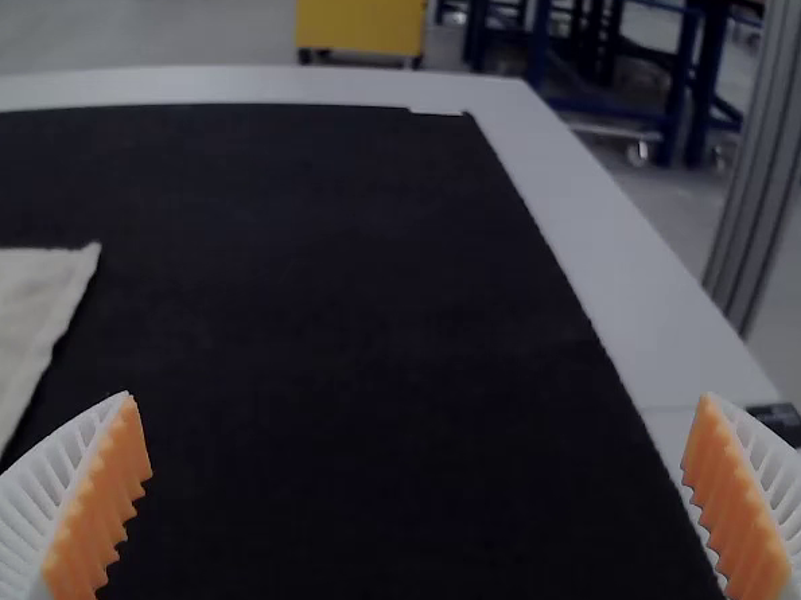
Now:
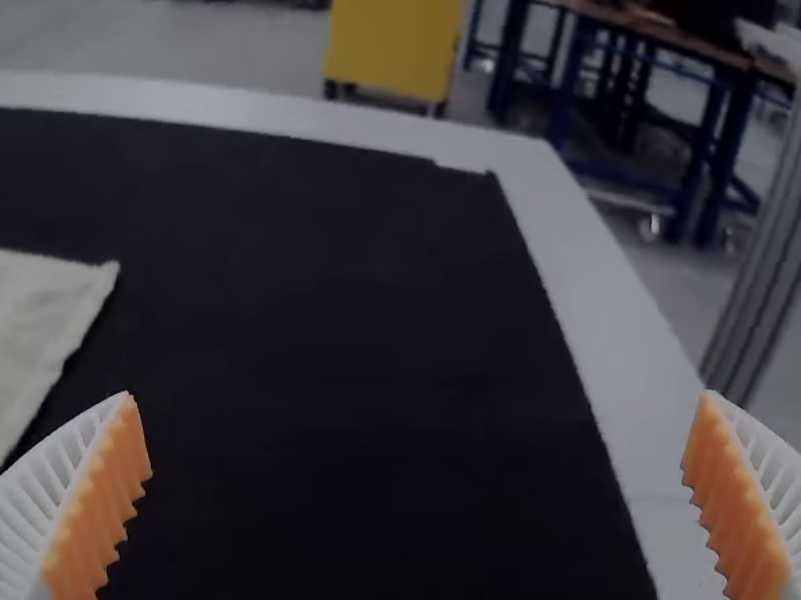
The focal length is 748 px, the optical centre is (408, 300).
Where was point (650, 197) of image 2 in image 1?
[636, 124]
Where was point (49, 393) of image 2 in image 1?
[40, 380]
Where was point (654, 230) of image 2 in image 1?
[643, 156]
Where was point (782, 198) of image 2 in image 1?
[764, 111]
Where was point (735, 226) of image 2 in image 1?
[723, 144]
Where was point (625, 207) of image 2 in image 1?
[611, 137]
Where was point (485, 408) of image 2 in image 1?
[481, 343]
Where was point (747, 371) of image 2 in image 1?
[750, 288]
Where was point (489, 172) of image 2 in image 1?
[465, 113]
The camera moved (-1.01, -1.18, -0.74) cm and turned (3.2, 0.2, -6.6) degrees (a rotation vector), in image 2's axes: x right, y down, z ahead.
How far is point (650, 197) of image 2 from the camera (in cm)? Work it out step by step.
In image 1: (636, 124)
Lens distortion: too large to triangulate
Estimated depth ≈ 347.0 cm
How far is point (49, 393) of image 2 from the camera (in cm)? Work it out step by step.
In image 1: (40, 380)
Lens distortion: too large to triangulate
Estimated depth ≈ 39.3 cm
